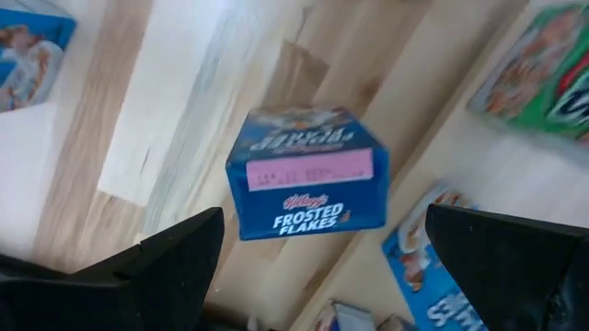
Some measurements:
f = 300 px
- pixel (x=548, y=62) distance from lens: 16 centimeters
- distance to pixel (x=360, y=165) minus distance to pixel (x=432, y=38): -10 centimeters
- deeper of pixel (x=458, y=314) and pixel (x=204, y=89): Pixel (x=204, y=89)
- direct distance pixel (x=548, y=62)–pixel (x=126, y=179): 31 centimeters
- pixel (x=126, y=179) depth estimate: 26 centimeters
